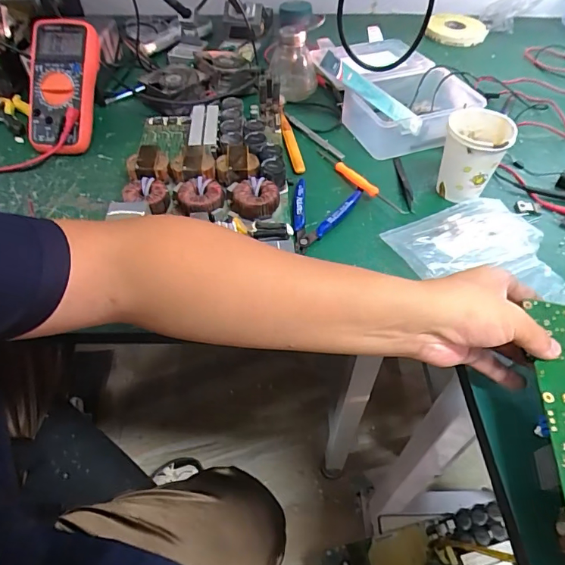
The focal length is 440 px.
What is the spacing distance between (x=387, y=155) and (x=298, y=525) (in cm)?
82.8

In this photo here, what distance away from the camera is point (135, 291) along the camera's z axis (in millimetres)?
315

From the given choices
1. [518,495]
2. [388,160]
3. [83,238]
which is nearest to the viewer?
[83,238]

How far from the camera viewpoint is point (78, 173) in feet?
1.859

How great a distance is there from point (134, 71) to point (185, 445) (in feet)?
2.747

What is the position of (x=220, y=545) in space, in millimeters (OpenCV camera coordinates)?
(-73, 308, 513)

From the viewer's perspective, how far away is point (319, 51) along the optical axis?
687 mm

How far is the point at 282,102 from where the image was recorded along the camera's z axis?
670 mm

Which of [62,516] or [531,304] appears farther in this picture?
[62,516]

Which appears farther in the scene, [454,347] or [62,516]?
[62,516]

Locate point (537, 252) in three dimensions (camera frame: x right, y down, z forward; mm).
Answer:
(280, -33, 483)

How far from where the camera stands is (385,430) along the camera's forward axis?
45.24 inches

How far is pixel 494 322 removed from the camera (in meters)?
0.301

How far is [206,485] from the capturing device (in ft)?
1.918

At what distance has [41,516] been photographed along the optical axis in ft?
1.784

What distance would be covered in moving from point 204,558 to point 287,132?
55.0 centimetres

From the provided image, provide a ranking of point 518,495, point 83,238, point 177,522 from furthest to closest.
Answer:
point 177,522
point 518,495
point 83,238

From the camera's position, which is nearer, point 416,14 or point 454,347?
point 454,347

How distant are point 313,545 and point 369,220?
79.2cm

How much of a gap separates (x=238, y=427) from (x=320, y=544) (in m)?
0.322

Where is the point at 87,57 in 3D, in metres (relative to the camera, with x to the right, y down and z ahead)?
(-0.252, -0.291, 0.568)

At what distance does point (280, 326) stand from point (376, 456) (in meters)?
0.894

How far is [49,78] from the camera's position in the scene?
57.0cm
